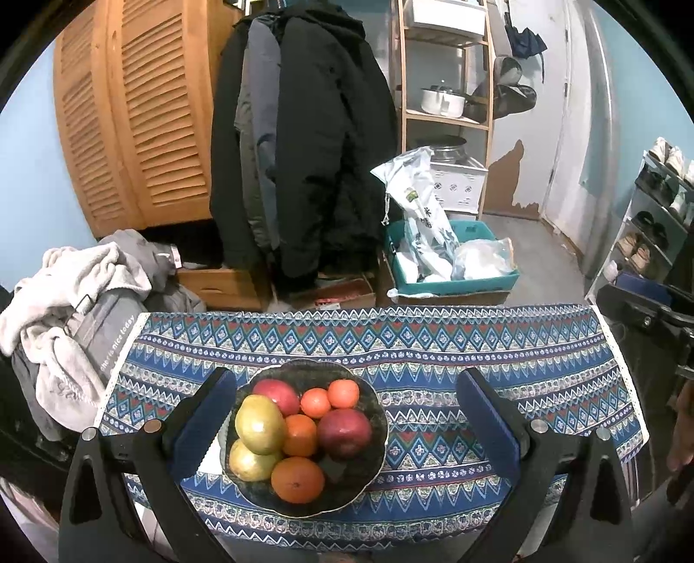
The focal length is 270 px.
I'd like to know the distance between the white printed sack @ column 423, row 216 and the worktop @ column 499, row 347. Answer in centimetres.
It comes to 34.7 cm.
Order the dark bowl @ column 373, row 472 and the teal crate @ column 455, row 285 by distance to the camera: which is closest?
the dark bowl
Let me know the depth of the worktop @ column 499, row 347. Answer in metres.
Looks like 0.455 m.
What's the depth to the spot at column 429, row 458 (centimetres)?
Its depth is about 30.5 cm.
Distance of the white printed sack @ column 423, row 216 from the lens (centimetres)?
Its depth is about 60.7 cm.
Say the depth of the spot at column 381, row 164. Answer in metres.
Somewhere near 0.613 m.
